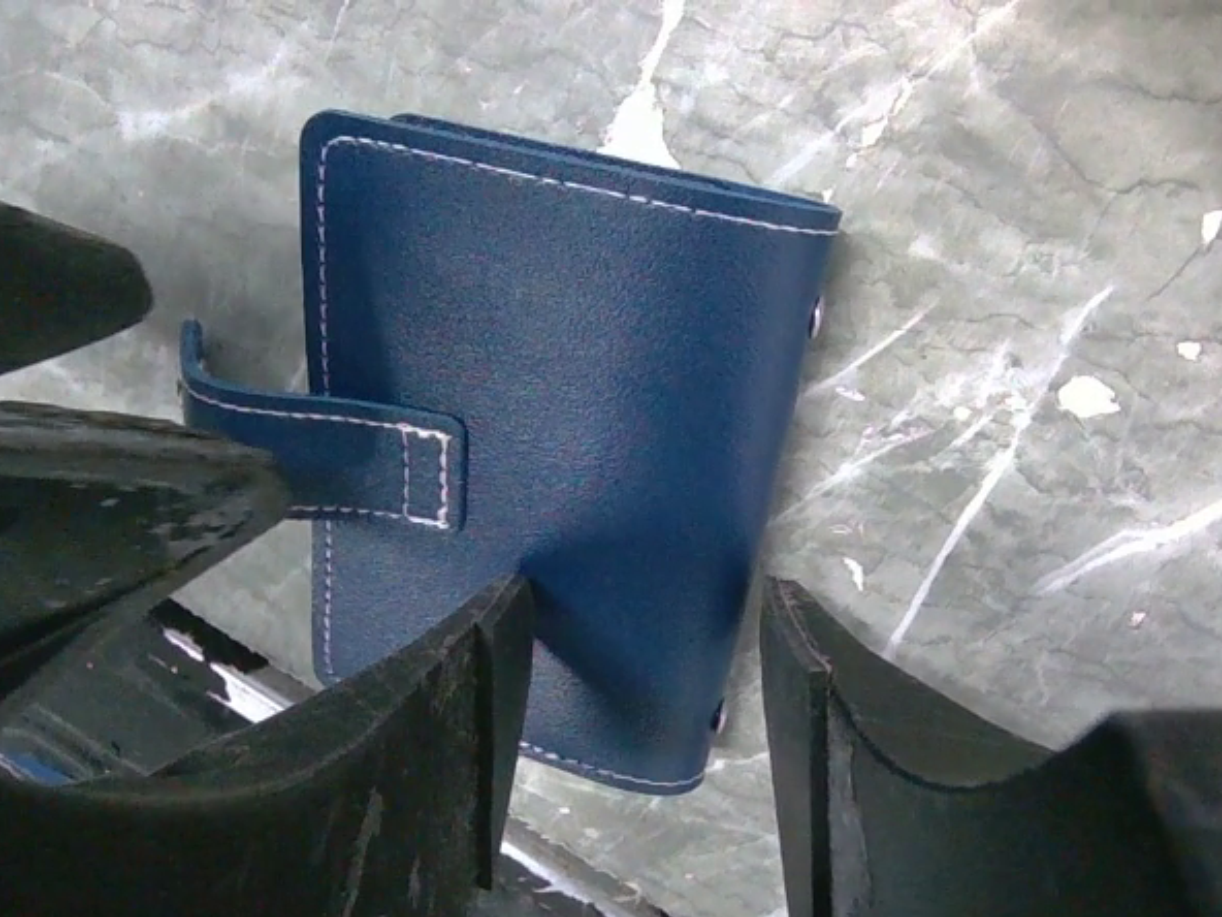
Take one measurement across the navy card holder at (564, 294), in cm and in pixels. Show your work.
Real size ≈ 9.7 cm
Edges: (182, 365), (768, 506)
Size in the image = √((768 − 182)² + (506 − 365)²) = 603 px
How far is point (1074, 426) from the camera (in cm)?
13.9
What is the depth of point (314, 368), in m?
0.14
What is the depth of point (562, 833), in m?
0.19
